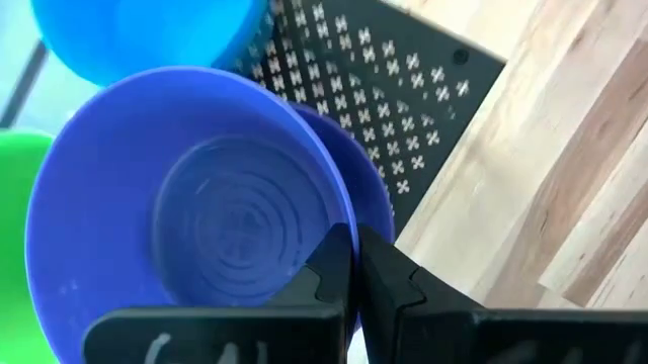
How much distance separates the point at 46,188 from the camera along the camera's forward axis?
0.375ft

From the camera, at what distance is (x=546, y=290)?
30.4 centimetres

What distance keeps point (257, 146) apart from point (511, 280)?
287mm

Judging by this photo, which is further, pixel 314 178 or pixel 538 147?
pixel 538 147

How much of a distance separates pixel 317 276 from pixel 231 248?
0.283 ft

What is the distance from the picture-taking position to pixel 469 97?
192 millimetres

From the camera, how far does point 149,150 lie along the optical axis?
134 millimetres

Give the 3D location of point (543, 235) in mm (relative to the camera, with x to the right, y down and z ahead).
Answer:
(204, 47, 305)

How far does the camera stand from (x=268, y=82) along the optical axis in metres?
0.213

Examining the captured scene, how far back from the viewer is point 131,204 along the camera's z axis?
139 millimetres

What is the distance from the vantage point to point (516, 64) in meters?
0.312

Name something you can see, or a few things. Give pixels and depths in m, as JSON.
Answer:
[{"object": "purple mini bowl", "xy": [192, 206], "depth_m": 0.146}]

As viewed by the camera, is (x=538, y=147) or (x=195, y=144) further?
(x=538, y=147)

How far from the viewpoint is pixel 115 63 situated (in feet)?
0.603

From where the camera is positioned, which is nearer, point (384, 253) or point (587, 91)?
point (384, 253)

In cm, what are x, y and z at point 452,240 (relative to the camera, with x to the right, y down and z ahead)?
(12.3, 5.4, 32.0)

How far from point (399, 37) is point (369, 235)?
5.94 inches

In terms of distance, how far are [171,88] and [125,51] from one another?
11.2 cm
